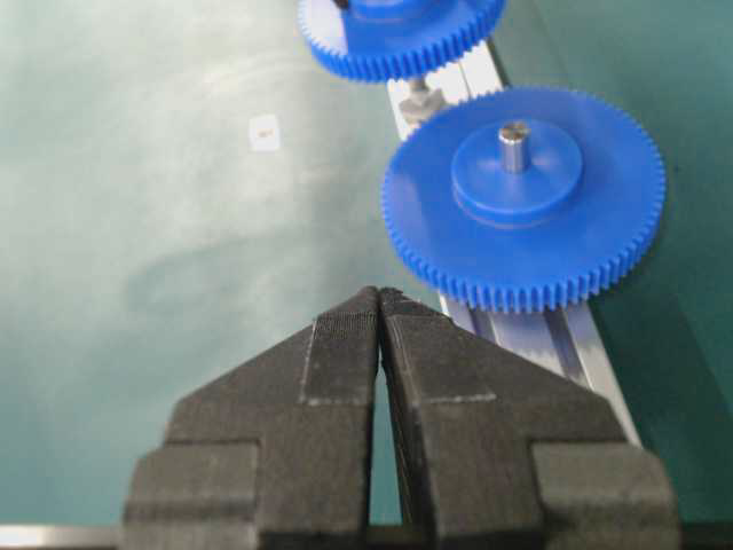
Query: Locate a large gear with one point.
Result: [523, 195]
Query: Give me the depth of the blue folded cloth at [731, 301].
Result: I don't see any blue folded cloth in this image.
